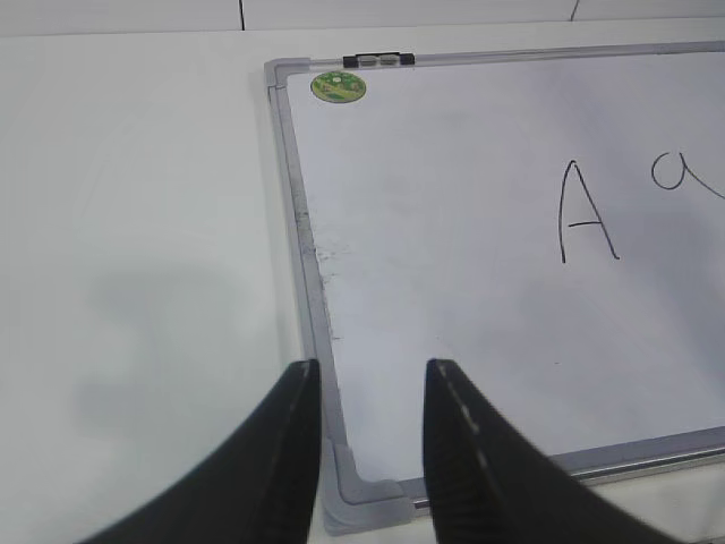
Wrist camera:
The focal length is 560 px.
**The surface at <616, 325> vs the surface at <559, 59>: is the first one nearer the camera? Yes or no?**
yes

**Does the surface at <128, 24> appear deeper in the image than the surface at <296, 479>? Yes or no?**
yes

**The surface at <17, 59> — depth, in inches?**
21.3

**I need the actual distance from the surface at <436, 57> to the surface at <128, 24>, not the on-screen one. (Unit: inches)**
12.6

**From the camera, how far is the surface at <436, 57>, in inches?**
22.8

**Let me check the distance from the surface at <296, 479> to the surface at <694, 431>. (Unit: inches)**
13.3

